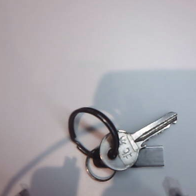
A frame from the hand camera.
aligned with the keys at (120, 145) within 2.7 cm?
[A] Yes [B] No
A
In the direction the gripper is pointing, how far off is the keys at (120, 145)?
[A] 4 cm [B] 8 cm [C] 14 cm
A
